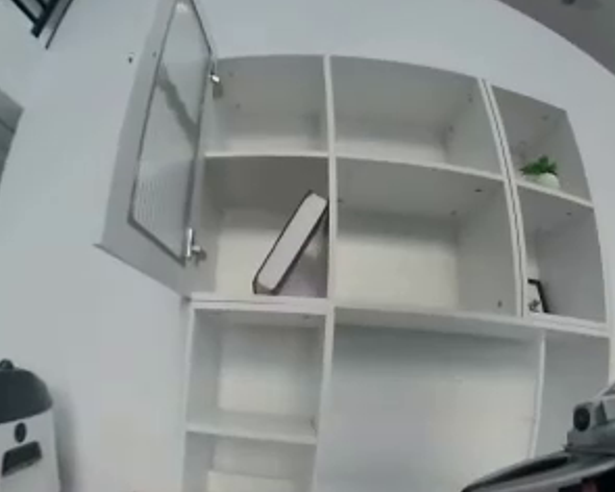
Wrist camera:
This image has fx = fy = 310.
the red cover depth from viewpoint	no red cover visible
